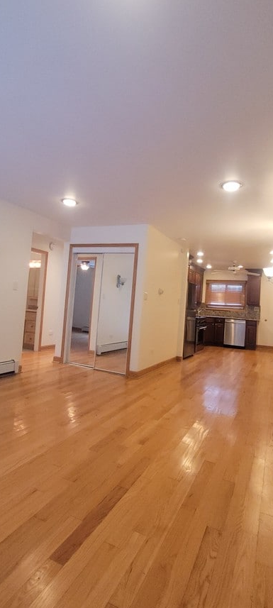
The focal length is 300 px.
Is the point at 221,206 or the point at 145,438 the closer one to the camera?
the point at 145,438

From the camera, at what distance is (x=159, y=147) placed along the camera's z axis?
2439 mm

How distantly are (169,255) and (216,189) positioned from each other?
8.77 feet

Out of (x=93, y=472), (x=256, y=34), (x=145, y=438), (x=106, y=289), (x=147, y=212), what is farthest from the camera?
(x=106, y=289)

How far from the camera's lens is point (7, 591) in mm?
1290

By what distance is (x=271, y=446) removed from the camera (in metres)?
2.75

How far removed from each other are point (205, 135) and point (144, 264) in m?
2.72

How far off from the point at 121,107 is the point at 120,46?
0.49 m

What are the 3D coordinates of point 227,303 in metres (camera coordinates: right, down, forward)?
(2.94, -0.05, 9.60)

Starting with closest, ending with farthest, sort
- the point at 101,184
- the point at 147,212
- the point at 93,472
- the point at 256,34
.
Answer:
the point at 256,34, the point at 93,472, the point at 101,184, the point at 147,212

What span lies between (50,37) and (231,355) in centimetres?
749

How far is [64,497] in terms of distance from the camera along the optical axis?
6.21ft

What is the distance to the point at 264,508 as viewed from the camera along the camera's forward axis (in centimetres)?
191

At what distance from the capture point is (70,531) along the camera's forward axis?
5.36 ft

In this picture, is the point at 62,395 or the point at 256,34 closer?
the point at 256,34

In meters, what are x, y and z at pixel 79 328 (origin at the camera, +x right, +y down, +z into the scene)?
(-1.13, 0.48, 6.06)

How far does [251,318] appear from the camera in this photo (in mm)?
8910

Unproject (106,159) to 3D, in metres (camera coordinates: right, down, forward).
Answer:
(-0.28, -1.32, 2.70)

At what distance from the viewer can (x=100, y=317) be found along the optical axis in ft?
18.2

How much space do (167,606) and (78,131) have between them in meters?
2.82

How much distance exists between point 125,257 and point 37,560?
421 cm

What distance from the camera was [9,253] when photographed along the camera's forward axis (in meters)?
4.39
